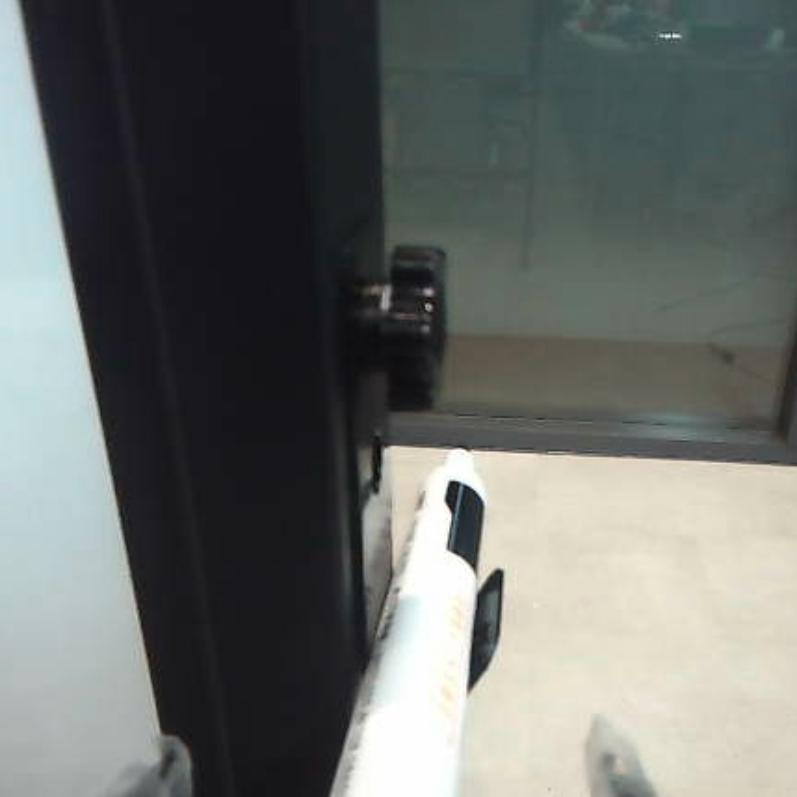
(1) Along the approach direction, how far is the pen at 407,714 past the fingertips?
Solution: Around 1.4 centimeters
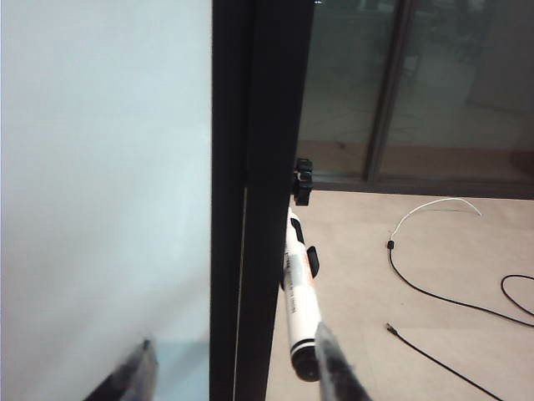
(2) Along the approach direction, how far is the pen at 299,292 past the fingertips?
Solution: Around 6.7 centimeters
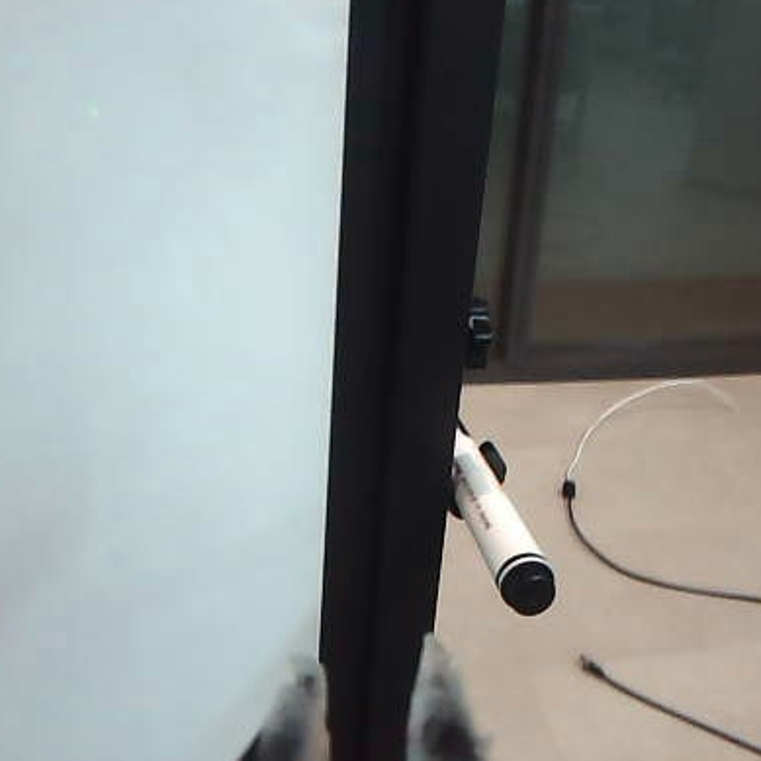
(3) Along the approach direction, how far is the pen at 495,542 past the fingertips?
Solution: Around 12.1 centimeters
